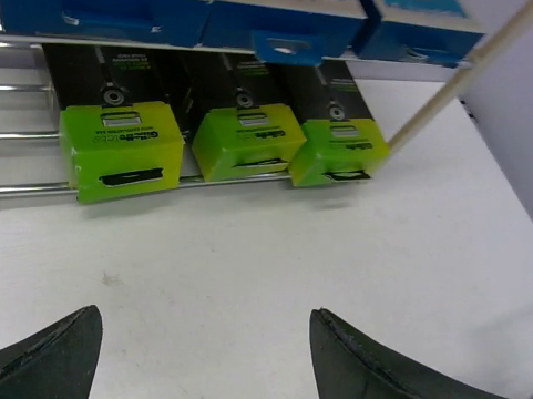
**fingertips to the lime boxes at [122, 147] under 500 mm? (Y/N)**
Y

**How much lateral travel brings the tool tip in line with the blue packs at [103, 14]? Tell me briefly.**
Roughly 65 mm to the left.

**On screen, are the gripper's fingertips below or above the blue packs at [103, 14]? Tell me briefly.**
In the image, the gripper's fingertips are below the blue packs at [103, 14].

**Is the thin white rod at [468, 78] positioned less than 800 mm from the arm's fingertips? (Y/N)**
Y

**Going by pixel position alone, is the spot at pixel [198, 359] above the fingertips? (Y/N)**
N.

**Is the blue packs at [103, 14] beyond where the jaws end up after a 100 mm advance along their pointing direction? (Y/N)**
Y

